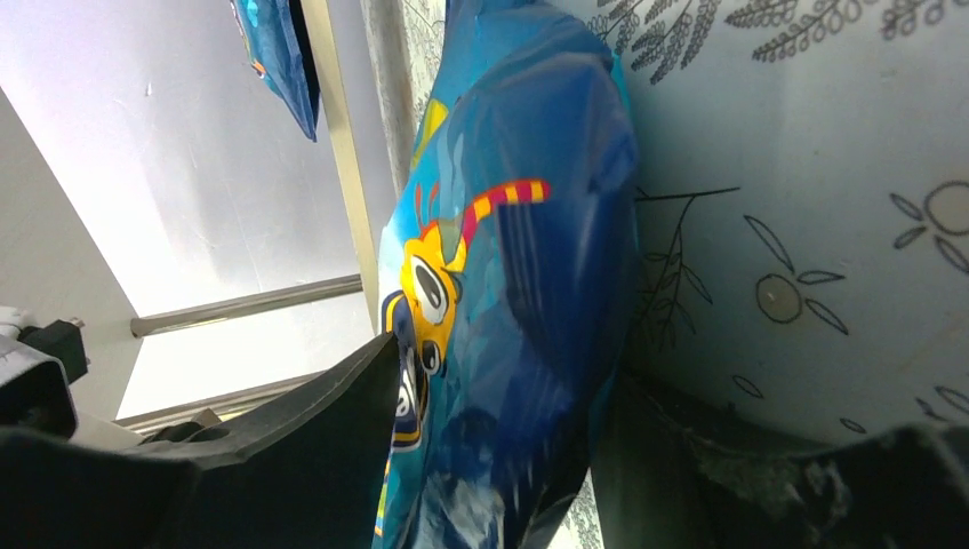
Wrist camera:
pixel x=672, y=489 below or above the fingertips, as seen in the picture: Below.
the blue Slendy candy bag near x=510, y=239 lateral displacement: Right 4 millimeters.
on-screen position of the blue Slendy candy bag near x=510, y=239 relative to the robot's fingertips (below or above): Above.
